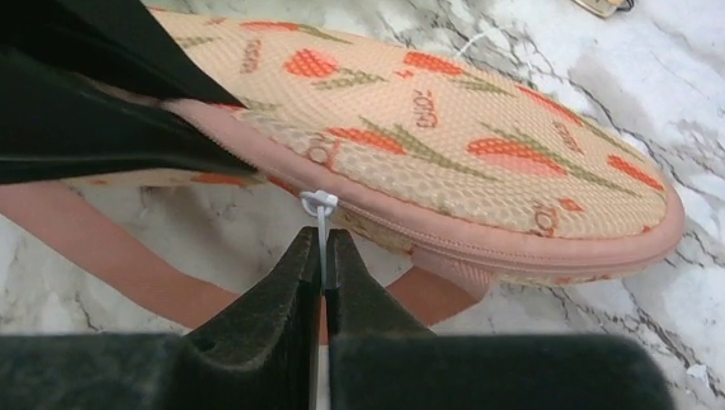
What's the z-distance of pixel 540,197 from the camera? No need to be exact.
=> Approximately 15 cm.
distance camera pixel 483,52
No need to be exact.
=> Approximately 30 cm.
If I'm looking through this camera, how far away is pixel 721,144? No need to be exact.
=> Approximately 28 cm.
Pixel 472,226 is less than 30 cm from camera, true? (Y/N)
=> Y.
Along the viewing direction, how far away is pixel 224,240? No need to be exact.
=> Approximately 28 cm.
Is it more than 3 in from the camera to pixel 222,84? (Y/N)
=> Y.
